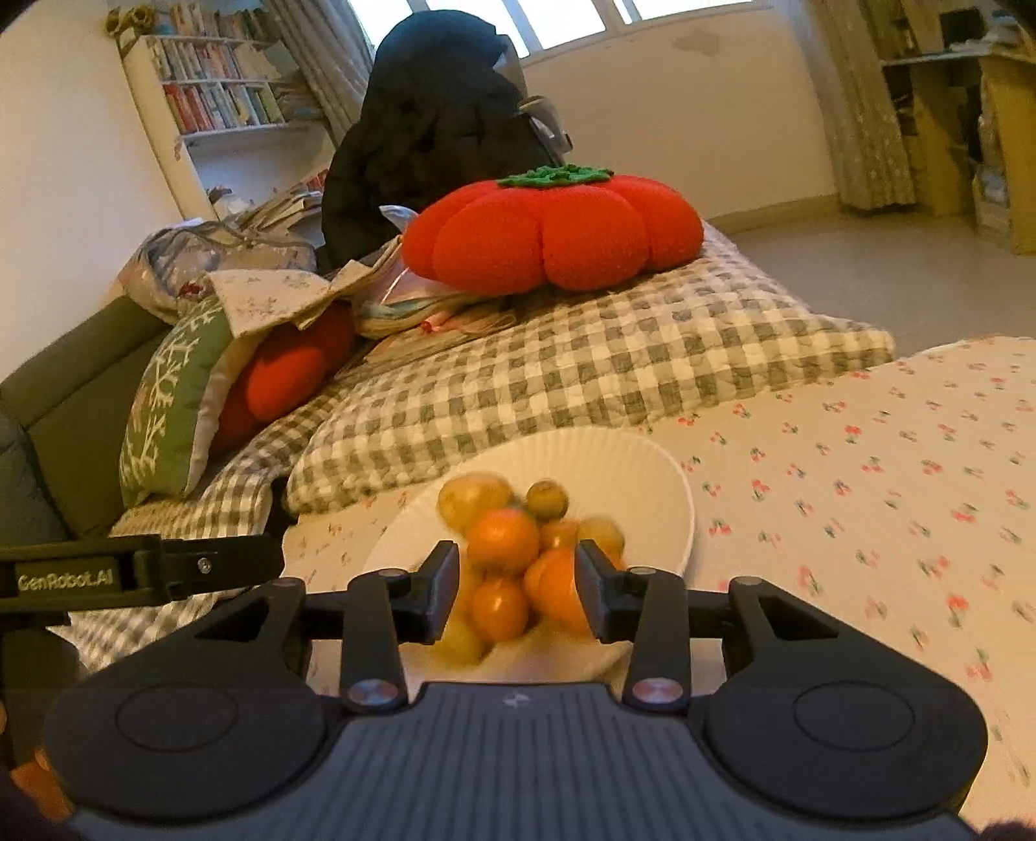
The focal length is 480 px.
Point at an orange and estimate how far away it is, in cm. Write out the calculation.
Location: (505, 535)
Edges: (468, 541), (539, 541)
Size in the image = 539 - 468 = 71 px
True size ≈ 3.7 cm
Depth = focal length × true size / size in the image = 480 × 3.7 / 71 = 25.0 cm
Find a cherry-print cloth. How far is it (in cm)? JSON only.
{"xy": [879, 495], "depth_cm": 23.0}
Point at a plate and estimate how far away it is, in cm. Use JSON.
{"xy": [616, 474], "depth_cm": 30.2}
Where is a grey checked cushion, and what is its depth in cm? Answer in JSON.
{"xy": [710, 331], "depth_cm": 36.6}
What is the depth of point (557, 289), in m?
0.563
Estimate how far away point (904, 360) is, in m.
0.299
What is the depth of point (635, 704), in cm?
5.4
